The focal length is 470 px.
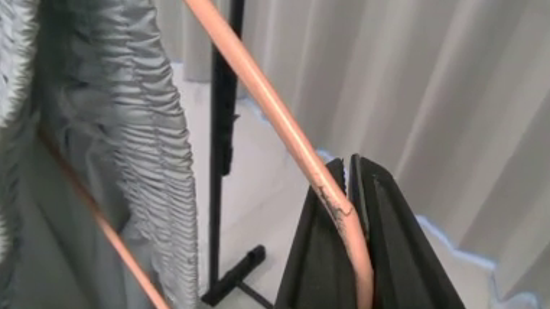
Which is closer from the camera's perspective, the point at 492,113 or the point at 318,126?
the point at 492,113

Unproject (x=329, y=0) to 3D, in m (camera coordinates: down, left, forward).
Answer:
(-0.429, -0.157, 1.329)

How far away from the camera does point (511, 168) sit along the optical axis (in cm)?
119.2

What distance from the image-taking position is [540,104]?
3.524ft

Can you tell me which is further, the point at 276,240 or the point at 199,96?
the point at 199,96

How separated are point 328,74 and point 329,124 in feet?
0.64

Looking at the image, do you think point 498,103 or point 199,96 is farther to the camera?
point 199,96

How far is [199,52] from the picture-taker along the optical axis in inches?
70.77

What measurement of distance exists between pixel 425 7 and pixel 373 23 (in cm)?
16.7

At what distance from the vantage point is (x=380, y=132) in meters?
1.46

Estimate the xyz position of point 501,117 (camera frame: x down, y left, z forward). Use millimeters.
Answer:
(-96, -583, 1165)

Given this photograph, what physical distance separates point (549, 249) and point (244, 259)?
812mm

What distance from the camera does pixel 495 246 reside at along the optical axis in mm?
1344

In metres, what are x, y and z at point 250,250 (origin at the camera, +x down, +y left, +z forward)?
(0.276, 0.067, 1.344)

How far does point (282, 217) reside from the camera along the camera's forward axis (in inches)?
56.93

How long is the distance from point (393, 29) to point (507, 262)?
2.454 ft

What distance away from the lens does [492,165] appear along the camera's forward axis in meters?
1.23

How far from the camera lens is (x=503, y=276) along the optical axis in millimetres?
1318

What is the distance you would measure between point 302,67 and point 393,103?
0.31 meters

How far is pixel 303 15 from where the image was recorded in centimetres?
145.2

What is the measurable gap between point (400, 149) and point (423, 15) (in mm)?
424
